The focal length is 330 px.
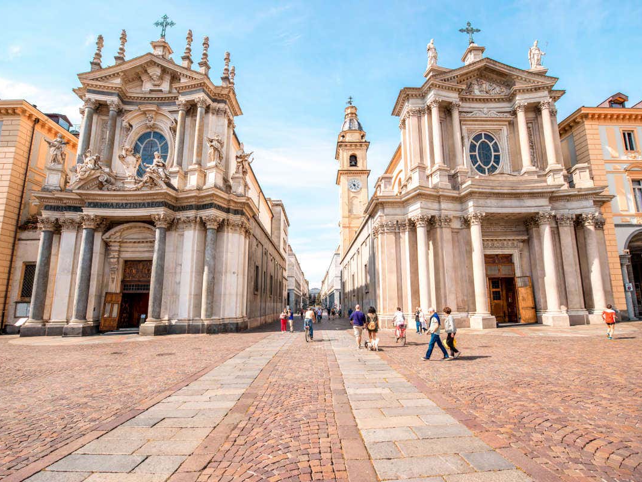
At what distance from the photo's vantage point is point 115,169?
24448mm

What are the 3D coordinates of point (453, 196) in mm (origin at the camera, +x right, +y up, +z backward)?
(9174, 3085, -22842)

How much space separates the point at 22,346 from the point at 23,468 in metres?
16.1

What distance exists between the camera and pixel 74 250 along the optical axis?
21.6 meters

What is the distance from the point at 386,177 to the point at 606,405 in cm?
2084

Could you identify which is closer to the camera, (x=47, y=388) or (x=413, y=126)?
(x=47, y=388)

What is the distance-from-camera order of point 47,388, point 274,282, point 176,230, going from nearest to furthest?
point 47,388, point 176,230, point 274,282

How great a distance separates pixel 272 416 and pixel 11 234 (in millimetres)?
27882

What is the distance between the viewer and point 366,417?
18.0ft

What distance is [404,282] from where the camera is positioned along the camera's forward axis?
2329 centimetres

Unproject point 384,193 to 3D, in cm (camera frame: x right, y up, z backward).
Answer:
(471, 355, -2472)

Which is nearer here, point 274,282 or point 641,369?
point 641,369

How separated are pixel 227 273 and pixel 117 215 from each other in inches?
305

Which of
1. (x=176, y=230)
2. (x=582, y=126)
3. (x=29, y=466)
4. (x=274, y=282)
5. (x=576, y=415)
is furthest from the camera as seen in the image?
(x=274, y=282)

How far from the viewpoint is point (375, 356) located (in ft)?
37.9

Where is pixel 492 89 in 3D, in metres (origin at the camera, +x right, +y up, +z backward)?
(13.69, 12.07, -26.40)

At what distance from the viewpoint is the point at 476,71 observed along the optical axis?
25973 millimetres

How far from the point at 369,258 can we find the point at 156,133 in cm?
1965

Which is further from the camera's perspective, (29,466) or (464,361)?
(464,361)

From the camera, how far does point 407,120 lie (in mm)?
25458

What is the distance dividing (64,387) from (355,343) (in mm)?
11036

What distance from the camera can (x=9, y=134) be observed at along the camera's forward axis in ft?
80.1

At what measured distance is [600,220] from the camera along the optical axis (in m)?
23.2
